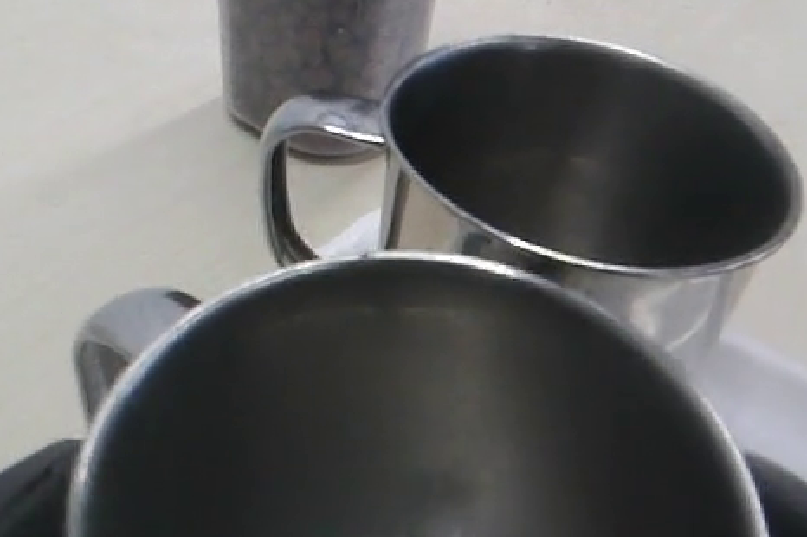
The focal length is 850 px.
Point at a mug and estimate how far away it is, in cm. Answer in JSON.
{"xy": [574, 161], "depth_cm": 19.6}
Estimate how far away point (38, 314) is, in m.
0.210
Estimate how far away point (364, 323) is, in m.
0.114
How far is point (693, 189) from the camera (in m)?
0.184
